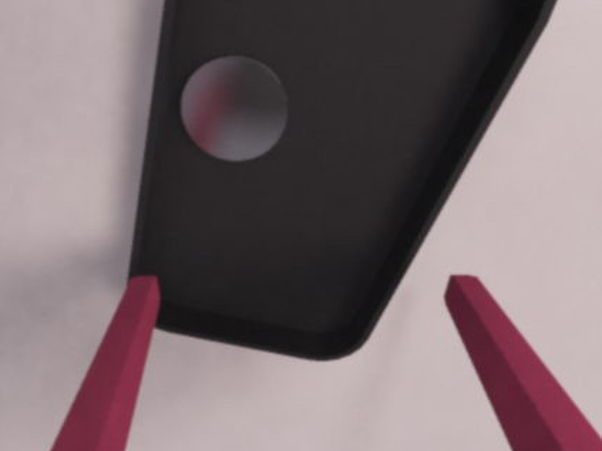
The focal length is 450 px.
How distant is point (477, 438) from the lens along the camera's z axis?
0.178 metres

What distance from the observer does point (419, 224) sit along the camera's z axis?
11.0 cm

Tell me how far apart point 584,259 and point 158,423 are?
5.90 inches

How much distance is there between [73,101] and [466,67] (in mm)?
86

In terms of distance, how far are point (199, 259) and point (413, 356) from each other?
0.255ft

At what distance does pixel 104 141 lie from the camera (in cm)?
10.4

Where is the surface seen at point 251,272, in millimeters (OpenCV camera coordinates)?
(-14, 13, 124)

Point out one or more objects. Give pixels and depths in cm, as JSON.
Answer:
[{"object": "coin", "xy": [234, 107], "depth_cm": 9.6}, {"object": "tray", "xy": [342, 151], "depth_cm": 10.6}]

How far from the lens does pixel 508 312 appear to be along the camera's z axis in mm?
142

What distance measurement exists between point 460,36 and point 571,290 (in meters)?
0.085

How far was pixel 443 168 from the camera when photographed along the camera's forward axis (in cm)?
10.5

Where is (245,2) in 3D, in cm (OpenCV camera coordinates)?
(-1.1, -4.4, 8.7)

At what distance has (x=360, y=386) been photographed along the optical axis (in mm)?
158

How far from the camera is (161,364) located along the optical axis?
0.148 m

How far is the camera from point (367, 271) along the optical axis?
0.126 metres
